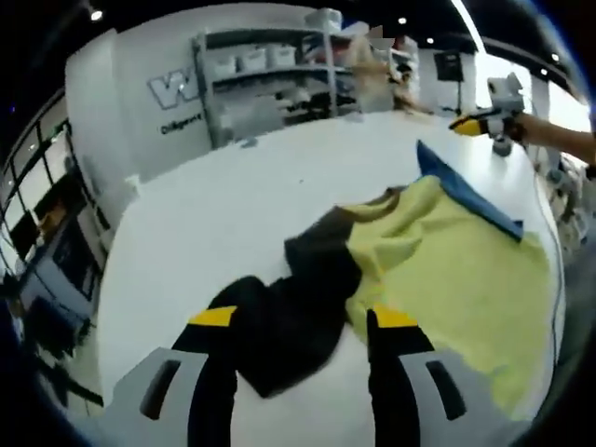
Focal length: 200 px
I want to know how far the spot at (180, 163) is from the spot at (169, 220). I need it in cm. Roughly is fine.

220 cm.

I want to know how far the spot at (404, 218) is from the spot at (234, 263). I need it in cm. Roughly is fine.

24 cm.

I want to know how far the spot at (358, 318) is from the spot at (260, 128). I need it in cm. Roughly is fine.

178 cm.

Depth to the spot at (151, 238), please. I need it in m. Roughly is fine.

0.32 m.

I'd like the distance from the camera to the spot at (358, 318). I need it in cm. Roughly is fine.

16 cm.

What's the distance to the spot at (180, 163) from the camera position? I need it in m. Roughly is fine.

2.04 m.

